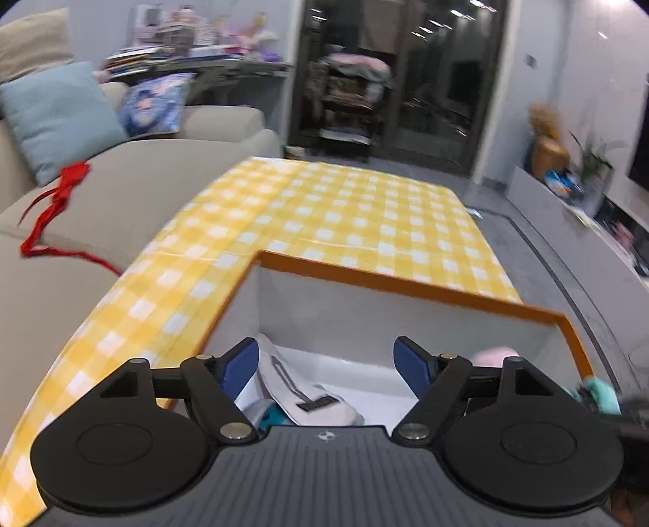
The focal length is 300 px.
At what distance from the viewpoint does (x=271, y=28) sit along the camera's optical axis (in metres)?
1.771

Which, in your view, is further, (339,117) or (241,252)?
(339,117)

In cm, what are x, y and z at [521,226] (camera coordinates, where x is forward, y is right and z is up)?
(174.9, 133.8, 30.4)

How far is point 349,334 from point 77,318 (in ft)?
1.161

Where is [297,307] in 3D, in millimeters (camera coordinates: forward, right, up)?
(265, -25, -31)

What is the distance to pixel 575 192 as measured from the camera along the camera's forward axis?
141.6cm

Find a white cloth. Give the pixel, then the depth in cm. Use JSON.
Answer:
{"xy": [292, 381], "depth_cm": 25.2}

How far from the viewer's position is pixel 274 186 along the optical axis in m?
0.633

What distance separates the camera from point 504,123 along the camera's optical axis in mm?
2025

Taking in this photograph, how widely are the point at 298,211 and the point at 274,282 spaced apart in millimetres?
328

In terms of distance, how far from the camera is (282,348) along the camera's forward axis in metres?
0.302

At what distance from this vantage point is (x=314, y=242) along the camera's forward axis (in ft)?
1.566

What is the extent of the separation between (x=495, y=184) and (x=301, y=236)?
2520 mm

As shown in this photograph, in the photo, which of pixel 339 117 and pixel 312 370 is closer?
pixel 312 370

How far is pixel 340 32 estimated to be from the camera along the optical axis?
189.6cm

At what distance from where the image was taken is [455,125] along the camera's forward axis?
2.290m

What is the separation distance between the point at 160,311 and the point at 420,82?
8.650ft

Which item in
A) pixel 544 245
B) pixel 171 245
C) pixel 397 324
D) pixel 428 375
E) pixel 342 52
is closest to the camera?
pixel 428 375
